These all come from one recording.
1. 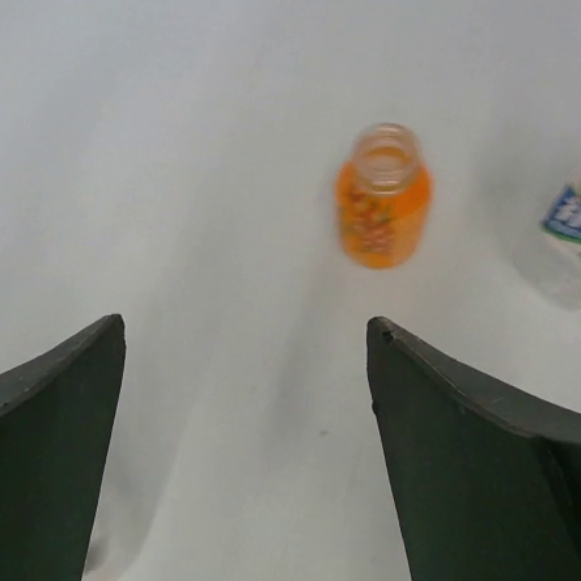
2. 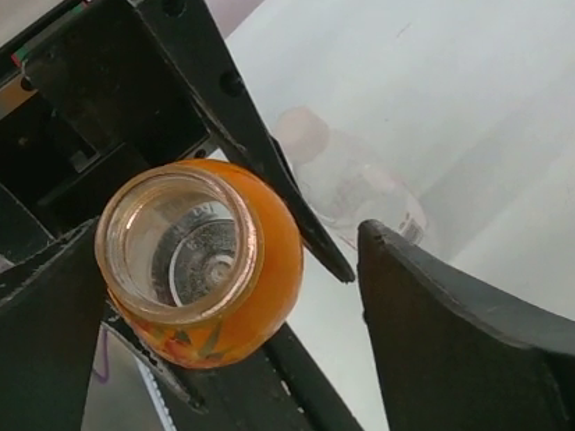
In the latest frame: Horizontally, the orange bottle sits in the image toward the left.
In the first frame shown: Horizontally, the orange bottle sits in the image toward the right.
